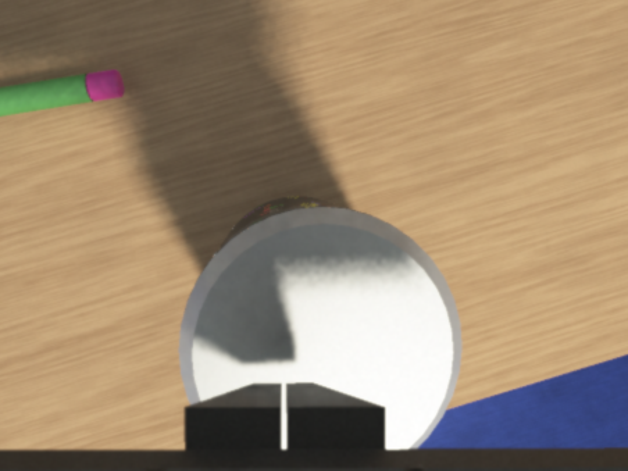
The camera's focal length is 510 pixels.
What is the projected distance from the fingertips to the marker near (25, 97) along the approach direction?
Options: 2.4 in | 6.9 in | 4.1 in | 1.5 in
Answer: 4.1 in
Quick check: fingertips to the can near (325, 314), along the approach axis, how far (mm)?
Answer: 9 mm
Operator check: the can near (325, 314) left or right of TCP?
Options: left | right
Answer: right
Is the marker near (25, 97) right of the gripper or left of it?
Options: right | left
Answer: left
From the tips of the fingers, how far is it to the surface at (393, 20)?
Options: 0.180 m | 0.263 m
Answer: 0.180 m
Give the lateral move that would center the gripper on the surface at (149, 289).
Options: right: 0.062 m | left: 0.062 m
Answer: left: 0.062 m
